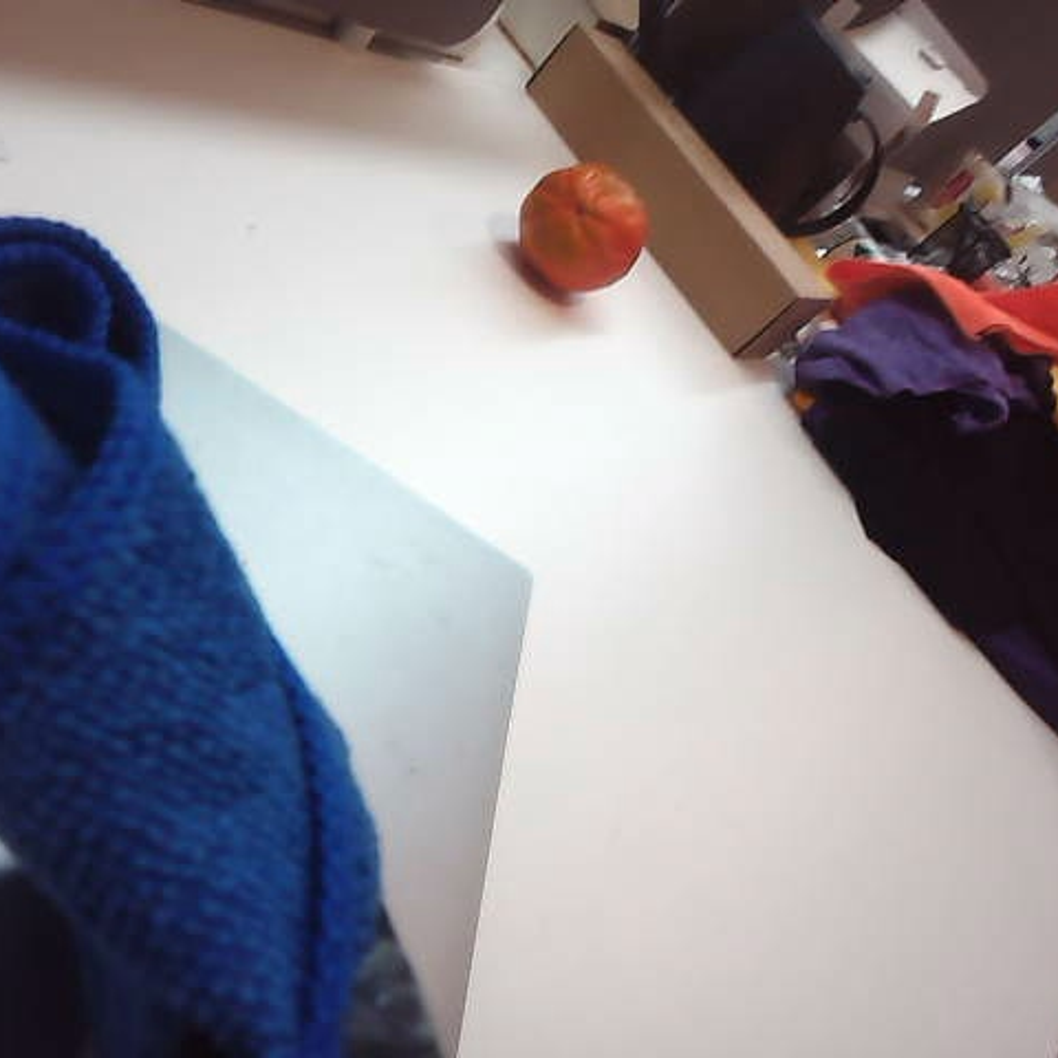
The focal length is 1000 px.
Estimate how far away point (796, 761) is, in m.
0.49
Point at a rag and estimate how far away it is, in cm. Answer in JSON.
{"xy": [113, 662], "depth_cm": 9.7}
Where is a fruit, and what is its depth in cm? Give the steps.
Pixel: (585, 225)
Edge pixels: (533, 186), (624, 277)
Apparent span = √((624 - 533)² + (277 - 186)²) = 129 px
Real span ≈ 7.8 cm
Distance from the camera = focal length × real span / apparent span = 1000 × 7.8 / 129 = 60.5 cm
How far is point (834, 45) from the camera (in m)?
0.81
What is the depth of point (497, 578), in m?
0.40
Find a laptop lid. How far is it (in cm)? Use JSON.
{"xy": [411, 594], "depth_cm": 36.8}
